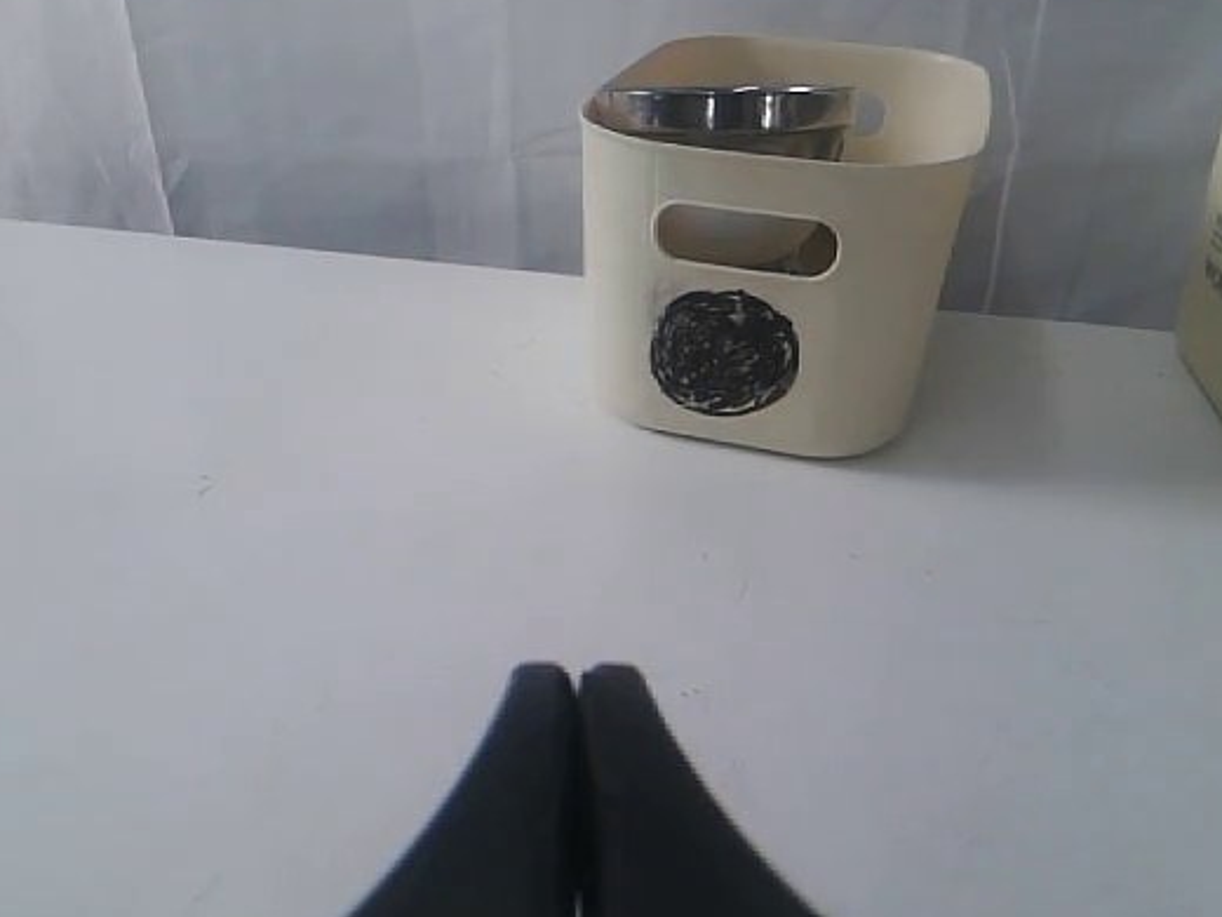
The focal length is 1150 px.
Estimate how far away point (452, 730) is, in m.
0.406
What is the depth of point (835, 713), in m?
0.423
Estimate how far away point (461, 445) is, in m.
0.597
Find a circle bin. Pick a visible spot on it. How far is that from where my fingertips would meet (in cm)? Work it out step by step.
Where the fingertips would meet: pixel (575, 747), depth ≈ 12.0 cm
Circle bin: pixel (729, 344), depth ≈ 57.3 cm
Forward = object depth − fingertip depth = 57.3 − 12.0 = 45.3 cm
Right of the fingertips ≈ 8.3 cm
Down from the fingertips ≈ -7.9 cm
Distance = √(forward² + right² + down²) = √(45.3² + 8.3² + (-7.9)²) = 46.7 cm
